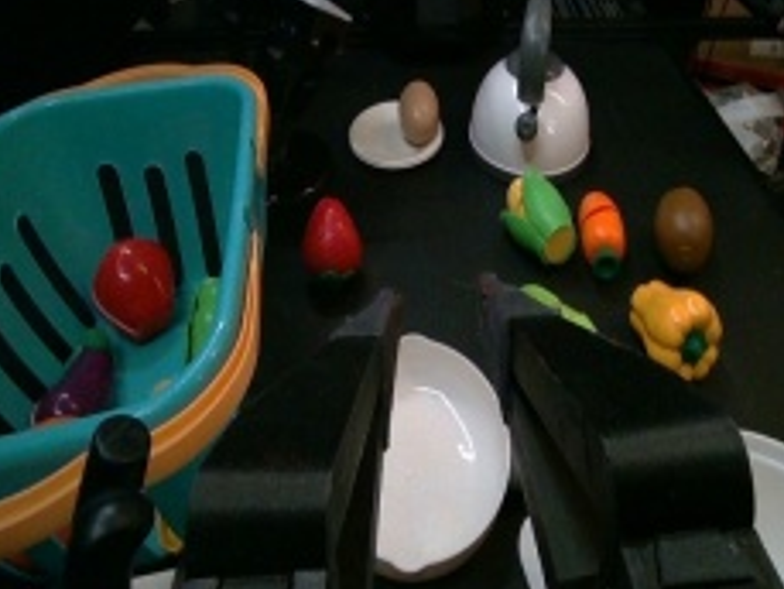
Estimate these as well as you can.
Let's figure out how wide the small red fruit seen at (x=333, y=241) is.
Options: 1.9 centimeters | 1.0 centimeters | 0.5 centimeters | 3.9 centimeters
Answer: 3.9 centimeters
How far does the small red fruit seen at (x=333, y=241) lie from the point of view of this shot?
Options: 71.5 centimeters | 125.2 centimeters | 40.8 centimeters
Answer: 40.8 centimeters
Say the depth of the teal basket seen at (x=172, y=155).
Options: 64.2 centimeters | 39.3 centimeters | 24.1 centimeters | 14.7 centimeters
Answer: 39.3 centimeters
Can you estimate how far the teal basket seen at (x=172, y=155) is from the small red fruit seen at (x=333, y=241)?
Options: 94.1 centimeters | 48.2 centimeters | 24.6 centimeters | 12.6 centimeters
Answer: 12.6 centimeters
